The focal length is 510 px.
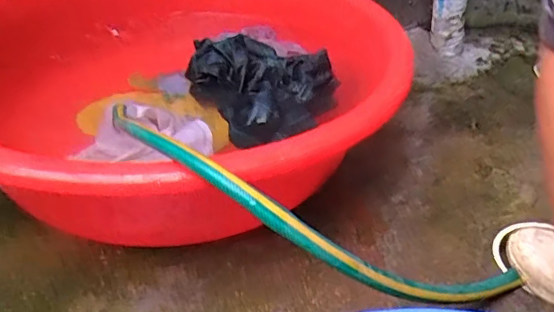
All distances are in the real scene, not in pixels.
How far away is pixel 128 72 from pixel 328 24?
1.378ft

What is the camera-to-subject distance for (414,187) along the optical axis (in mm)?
720

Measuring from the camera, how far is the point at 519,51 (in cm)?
111.5

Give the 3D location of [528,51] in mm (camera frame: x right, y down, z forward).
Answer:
(553, -230, 1117)

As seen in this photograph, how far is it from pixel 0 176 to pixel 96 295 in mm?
169

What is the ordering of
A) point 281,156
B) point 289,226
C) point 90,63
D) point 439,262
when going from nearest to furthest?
point 289,226, point 281,156, point 439,262, point 90,63

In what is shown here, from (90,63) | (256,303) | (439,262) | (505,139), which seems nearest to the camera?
(256,303)

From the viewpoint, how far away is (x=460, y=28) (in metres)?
1.018

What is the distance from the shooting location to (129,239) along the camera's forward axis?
1.899 ft

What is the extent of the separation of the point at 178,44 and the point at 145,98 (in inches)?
15.50

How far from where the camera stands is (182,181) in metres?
0.448

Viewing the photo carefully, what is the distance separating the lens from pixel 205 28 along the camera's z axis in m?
1.027

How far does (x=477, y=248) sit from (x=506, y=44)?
26.18 inches

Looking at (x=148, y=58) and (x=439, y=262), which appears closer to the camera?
(x=439, y=262)

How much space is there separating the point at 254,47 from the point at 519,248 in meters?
0.451

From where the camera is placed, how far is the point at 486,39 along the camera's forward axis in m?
1.101

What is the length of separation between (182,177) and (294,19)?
1.766 feet

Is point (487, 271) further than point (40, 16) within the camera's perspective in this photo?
No

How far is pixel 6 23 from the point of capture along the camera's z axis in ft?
2.728

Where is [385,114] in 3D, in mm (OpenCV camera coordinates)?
(119, -45, 560)

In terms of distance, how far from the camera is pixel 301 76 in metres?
0.694

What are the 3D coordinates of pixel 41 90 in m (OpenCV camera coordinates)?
(-0.436, -0.121, 0.957)

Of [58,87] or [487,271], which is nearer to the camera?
[487,271]
